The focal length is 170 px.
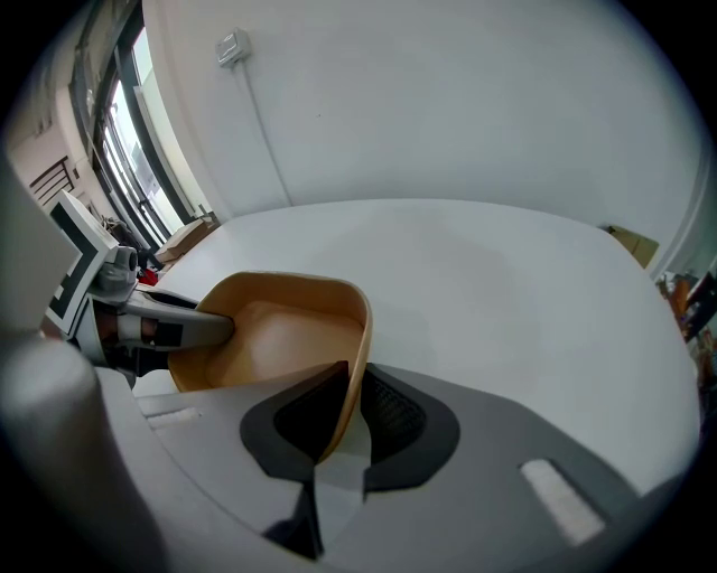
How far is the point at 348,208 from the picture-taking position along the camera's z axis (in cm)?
34.4

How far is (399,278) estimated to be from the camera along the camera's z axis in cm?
18.7

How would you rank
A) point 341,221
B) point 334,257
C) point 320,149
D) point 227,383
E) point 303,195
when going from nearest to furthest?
point 227,383 < point 334,257 < point 341,221 < point 320,149 < point 303,195

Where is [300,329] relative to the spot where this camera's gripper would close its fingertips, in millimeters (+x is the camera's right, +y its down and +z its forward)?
(-45, -11, 41)

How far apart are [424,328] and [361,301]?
6.4cm

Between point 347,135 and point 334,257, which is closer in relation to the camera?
point 334,257

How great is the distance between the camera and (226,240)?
0.396 metres

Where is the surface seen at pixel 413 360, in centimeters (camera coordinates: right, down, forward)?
(4.5, 6.2, 12.6)

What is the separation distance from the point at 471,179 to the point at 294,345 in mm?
468

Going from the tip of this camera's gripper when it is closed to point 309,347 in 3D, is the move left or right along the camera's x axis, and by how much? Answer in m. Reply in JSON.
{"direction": "left", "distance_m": 0.035}

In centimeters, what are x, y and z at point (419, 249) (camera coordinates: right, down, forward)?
(8.1, -4.5, 21.2)

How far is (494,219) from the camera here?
22.6cm

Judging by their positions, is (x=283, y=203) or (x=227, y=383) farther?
(x=283, y=203)

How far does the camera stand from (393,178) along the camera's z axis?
0.363 m

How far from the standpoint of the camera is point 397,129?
282mm

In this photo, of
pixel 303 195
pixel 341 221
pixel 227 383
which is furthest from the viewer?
pixel 303 195

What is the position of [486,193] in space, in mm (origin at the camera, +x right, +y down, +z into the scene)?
(310, -218, 321)

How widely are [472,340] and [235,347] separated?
22.1cm

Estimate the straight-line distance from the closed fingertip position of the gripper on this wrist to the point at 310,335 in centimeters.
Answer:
5.1

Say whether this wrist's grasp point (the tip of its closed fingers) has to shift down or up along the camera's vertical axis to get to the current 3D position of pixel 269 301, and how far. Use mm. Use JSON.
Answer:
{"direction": "up", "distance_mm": 34}

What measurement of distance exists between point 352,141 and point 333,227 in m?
0.227

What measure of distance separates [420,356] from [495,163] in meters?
0.441

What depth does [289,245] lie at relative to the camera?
28.9cm

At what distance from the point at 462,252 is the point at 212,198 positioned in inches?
31.04

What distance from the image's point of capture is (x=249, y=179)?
1.405 ft

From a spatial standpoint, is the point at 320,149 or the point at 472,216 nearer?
the point at 472,216

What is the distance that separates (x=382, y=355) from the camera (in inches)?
5.31
